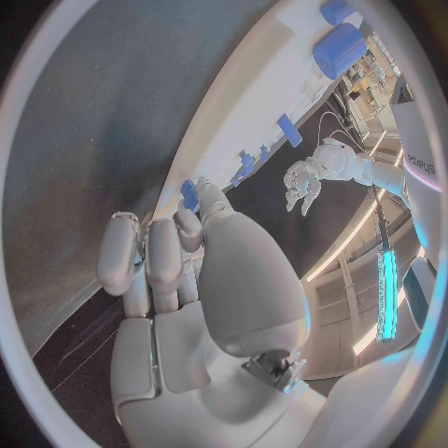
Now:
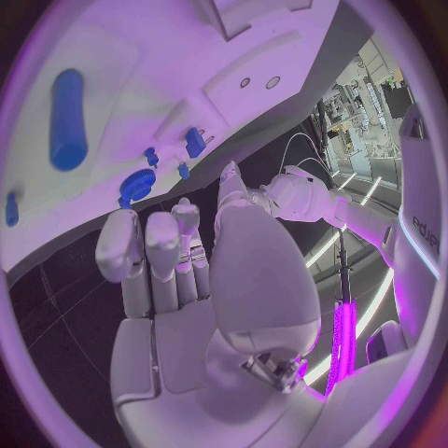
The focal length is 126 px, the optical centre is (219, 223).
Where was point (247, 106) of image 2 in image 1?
[301, 114]
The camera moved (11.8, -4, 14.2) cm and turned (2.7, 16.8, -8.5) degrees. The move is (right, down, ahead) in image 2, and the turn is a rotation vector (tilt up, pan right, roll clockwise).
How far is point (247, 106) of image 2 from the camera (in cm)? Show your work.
In image 1: (301, 114)
Lens distortion: too large to triangulate
Depth by eye ≈ 15.9 cm
